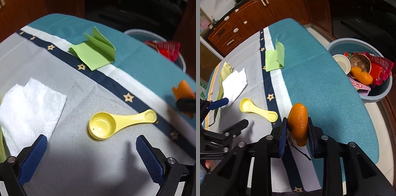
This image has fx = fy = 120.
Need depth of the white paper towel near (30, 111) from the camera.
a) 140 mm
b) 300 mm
a) 140 mm
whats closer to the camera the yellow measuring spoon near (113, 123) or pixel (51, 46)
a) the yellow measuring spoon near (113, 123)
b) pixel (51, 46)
a) the yellow measuring spoon near (113, 123)
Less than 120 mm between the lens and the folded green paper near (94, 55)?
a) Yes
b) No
b) No
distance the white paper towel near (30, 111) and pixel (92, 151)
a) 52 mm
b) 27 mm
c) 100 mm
c) 100 mm
